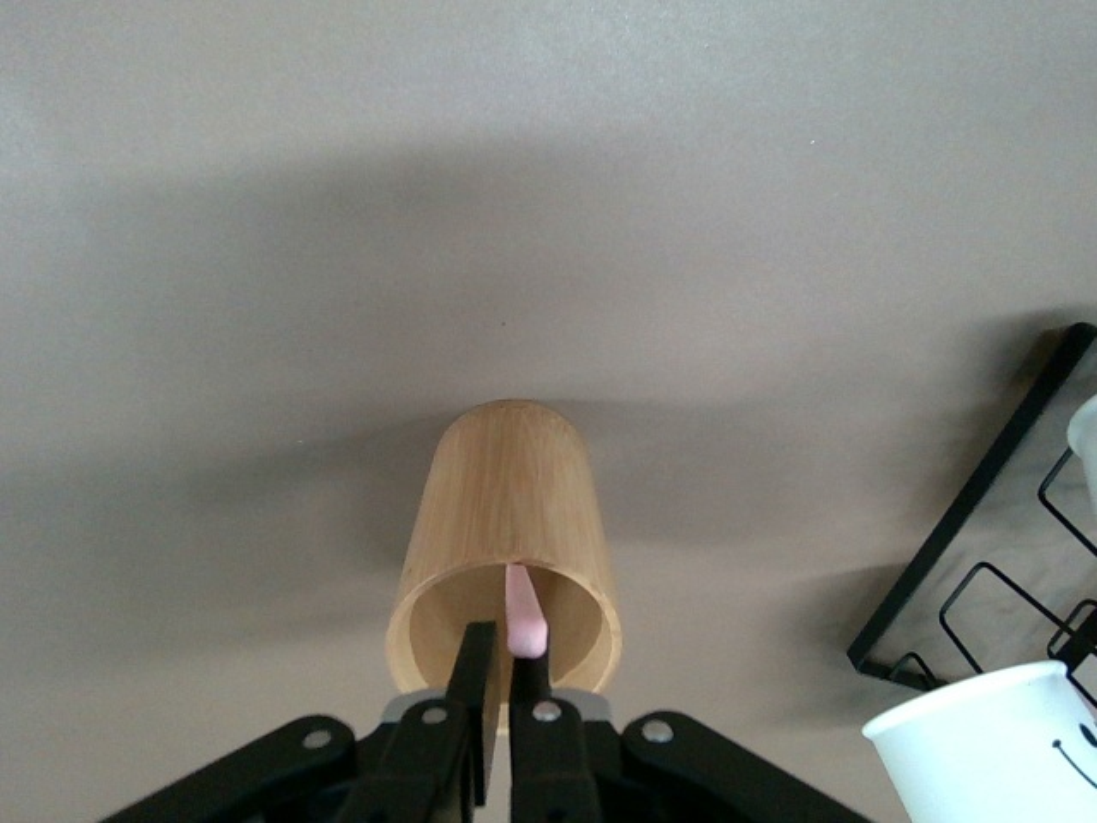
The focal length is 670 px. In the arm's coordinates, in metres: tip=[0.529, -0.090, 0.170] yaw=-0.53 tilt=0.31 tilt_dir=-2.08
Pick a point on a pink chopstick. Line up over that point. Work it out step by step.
Pink chopstick: pixel (525, 616)
Where the gripper would land: (512, 590)
Gap right in the image ≈ 0.004 m
Gap up in the image ≈ 0.011 m (measured parallel to the ground, though from here the point appears below the landing spot)
Image right, in the arm's axes = (cos(yaw), sin(yaw)) = (cos(-0.53), sin(-0.53)) = (0.863, -0.506)
Image up, in the arm's axes = (-sin(yaw), cos(yaw)) = (0.506, 0.863)
Move = gap right × image right + gap up × image up = 0.004 × (0.863, -0.506) + 0.011 × (0.506, 0.863) = (0.009, 0.007) m
Goal = tip + move = (0.529, -0.090) + (0.009, 0.007) = (0.538, -0.083) m
Distance to move = √(0.009² + 0.007²) = 0.011 m
Already lined up (within 0.02 m)? 0.011 < 0.02, so yes
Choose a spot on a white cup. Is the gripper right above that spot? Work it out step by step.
White cup: pixel (1005, 748)
Where the gripper would land: (512, 590)
Gap right in the image ≈ 0.196 m
Gap up in the image ≈ -0.117 m
Image right, in the arm's axes = (cos(yaw), sin(yaw)) = (cos(-0.53), sin(-0.53)) = (0.863, -0.506)
Image up, in the arm's axes = (-sin(yaw), cos(yaw)) = (0.506, 0.863)
Move = gap right × image right + gap up × image up = 0.196 × (0.863, -0.506) + (-0.117) × (0.506, 0.863) = (0.110, -0.200) m
Goal = tip + move = (0.529, -0.090) + (0.110, -0.200) = (0.639, -0.290) m
Distance to move = √(0.110² + (-0.200)²) = 0.228 m
Lined up (within 0.02 m)? 0.228 ≥ 0.02, so no
